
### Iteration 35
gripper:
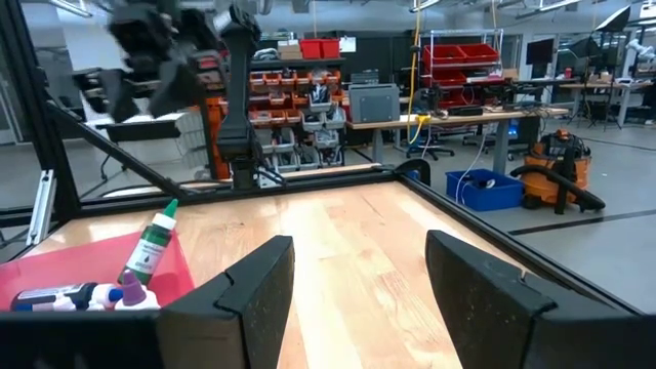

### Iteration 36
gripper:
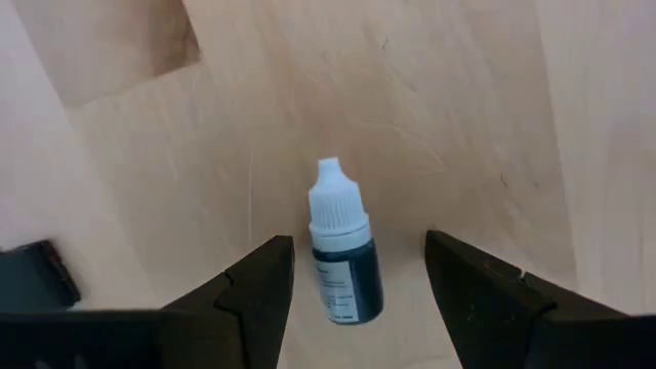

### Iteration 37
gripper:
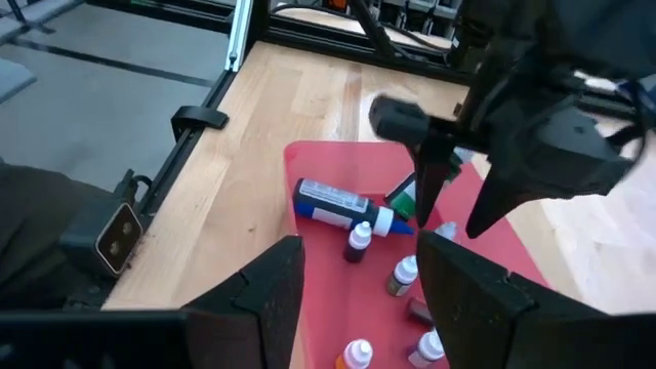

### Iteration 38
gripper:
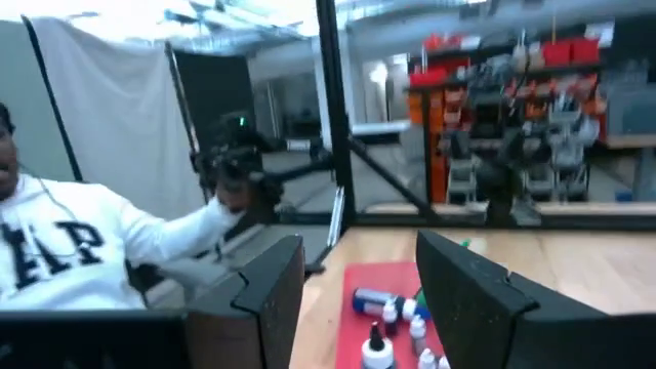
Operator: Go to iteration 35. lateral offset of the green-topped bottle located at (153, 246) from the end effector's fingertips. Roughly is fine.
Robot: Left by 23 cm
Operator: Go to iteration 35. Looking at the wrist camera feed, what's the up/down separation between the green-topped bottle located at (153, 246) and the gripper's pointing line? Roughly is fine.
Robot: Down by 16 cm
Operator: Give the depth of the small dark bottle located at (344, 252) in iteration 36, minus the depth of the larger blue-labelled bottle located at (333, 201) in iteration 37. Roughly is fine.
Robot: -20 cm
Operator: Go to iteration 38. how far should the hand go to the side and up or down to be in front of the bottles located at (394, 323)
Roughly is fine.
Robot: Right by 8 cm / down by 28 cm
